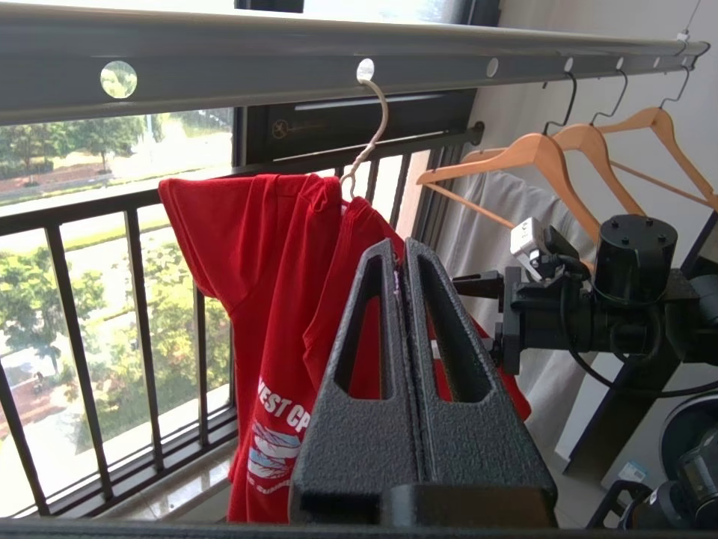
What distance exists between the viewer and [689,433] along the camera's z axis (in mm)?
1427

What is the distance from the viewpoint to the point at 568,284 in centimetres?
40.9

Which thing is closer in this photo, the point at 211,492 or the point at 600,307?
the point at 600,307

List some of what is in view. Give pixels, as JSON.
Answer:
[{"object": "garment", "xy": [264, 262]}]

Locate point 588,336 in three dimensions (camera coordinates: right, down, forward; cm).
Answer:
(19.4, 5.7, 41.1)

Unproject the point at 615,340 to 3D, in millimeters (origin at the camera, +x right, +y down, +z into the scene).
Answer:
(213, 59, 403)

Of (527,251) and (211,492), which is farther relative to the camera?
(211,492)

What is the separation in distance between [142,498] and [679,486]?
120.0 centimetres

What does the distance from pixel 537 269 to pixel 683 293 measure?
110mm

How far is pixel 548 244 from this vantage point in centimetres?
41.9

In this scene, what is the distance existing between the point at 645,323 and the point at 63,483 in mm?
1282

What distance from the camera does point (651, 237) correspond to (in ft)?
1.209

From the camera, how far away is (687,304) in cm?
38.0

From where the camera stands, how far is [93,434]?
1.126m

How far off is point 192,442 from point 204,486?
4.81 inches

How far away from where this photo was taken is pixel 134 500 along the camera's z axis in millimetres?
1227

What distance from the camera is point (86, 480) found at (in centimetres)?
117.9
